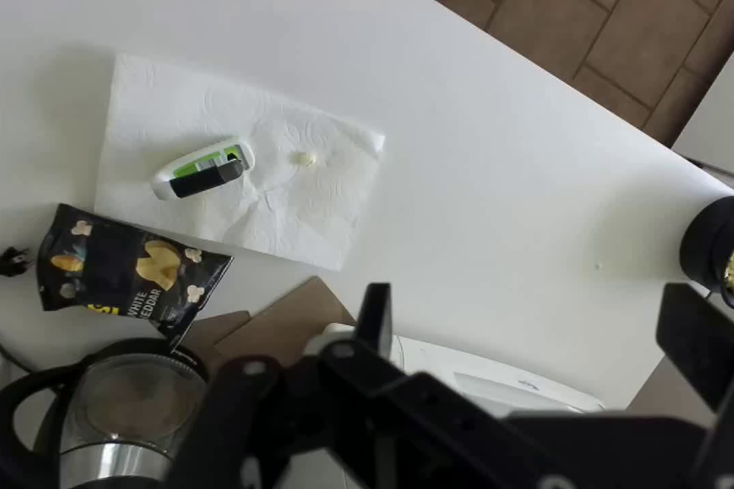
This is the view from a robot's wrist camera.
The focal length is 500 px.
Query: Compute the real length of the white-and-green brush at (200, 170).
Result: I make the white-and-green brush at (200, 170) about 10.3 cm.
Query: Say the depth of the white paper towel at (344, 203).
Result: It's roughly 60.9 cm from the lens.
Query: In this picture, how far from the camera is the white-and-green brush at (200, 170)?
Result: Roughly 50.6 cm.
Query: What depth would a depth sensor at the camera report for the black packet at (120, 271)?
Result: About 52.9 cm.
